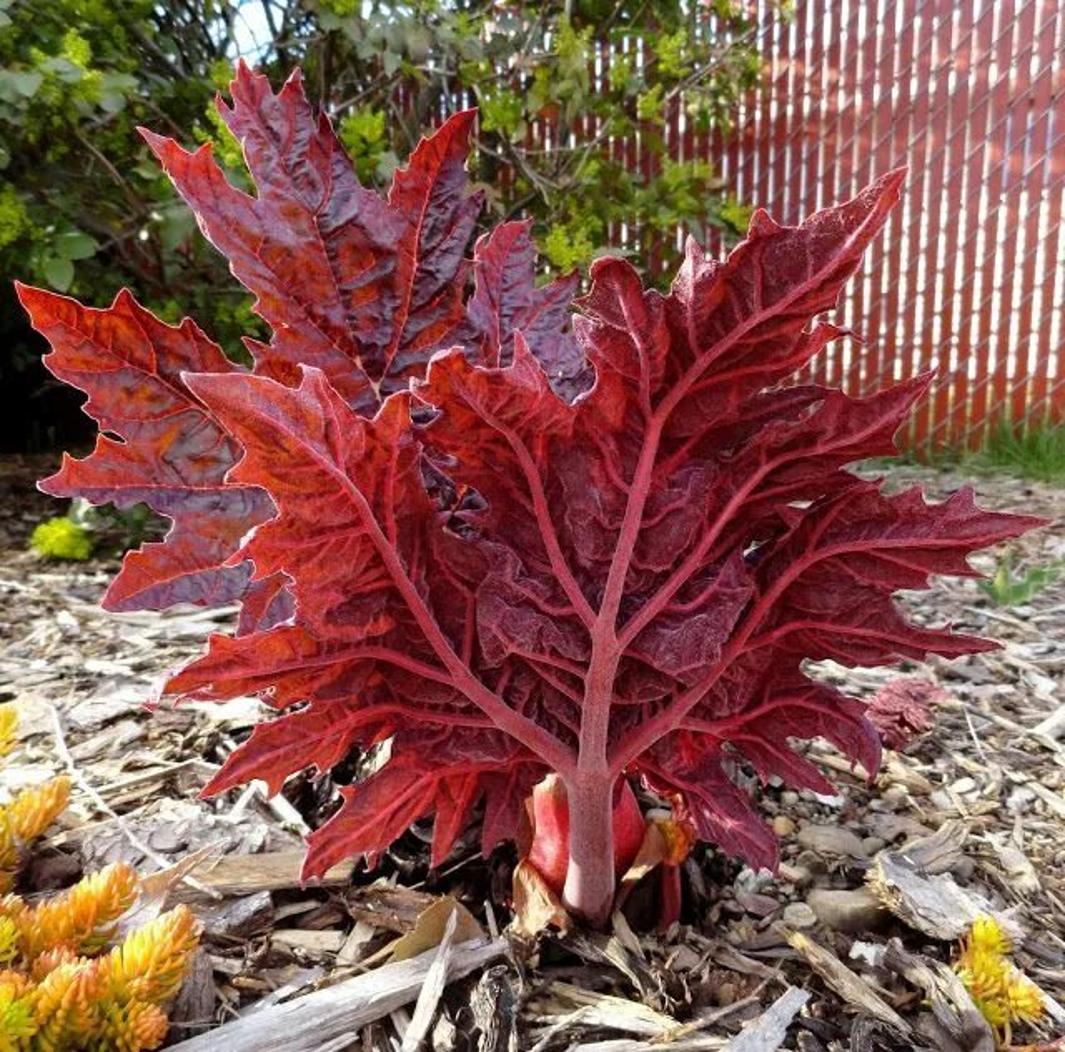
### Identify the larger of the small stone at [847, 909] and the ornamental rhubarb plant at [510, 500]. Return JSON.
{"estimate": "ornamental rhubarb plant"}

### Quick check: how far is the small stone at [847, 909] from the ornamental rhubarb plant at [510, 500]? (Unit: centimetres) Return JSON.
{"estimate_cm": 25.3}

